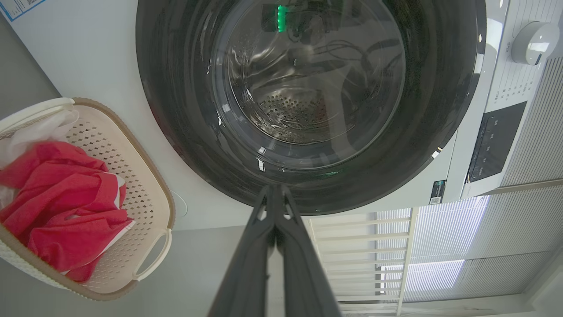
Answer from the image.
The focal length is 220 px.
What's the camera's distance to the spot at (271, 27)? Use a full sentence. The spot at (271, 27) appears at a camera distance of 13.6 inches.
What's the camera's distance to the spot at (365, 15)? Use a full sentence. The spot at (365, 15) appears at a camera distance of 12.4 inches.
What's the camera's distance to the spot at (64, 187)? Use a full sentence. The spot at (64, 187) appears at a camera distance of 12.5 inches.
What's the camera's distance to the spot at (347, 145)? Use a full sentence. The spot at (347, 145) appears at a camera distance of 17.1 inches.
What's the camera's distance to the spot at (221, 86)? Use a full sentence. The spot at (221, 86) appears at a camera distance of 15.4 inches.
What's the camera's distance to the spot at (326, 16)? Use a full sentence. The spot at (326, 16) appears at a camera distance of 13.0 inches.
